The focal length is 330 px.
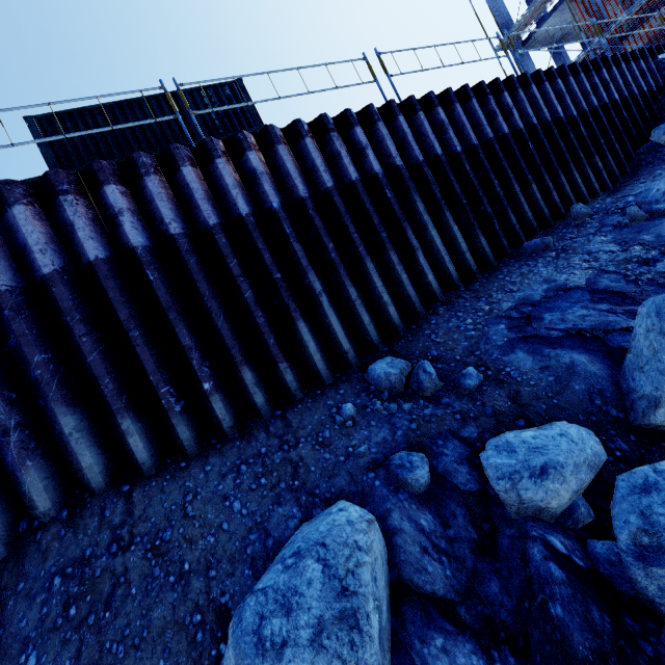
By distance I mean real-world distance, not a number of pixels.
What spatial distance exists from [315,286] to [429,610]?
3.91 metres

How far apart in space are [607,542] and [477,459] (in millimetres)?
1096

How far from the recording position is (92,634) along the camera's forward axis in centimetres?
285

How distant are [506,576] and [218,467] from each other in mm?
3042

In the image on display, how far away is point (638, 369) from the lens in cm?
308

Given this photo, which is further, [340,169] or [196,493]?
[340,169]

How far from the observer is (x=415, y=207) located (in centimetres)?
597

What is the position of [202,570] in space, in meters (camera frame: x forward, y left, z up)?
(3.07, 1.20, -2.20)

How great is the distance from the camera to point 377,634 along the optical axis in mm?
2029

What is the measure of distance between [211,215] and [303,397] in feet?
9.44

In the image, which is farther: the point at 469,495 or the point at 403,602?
the point at 469,495

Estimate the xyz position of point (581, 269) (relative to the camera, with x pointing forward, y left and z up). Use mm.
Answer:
(5195, -3888, 982)

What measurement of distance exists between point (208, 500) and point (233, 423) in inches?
38.9

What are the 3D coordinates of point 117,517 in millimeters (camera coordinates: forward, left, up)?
(3566, 2301, -1989)

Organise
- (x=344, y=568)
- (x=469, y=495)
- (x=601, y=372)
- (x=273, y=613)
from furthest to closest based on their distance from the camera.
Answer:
(x=601, y=372) > (x=469, y=495) > (x=344, y=568) > (x=273, y=613)

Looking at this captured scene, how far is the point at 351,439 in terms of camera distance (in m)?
3.94

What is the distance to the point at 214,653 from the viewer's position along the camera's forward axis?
103 inches

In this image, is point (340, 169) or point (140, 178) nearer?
point (140, 178)

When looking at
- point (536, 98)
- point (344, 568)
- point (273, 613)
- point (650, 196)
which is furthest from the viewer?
point (536, 98)

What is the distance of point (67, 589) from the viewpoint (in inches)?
123

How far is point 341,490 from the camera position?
3461 mm

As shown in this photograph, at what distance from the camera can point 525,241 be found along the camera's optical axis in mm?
6715

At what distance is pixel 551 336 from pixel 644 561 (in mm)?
2562
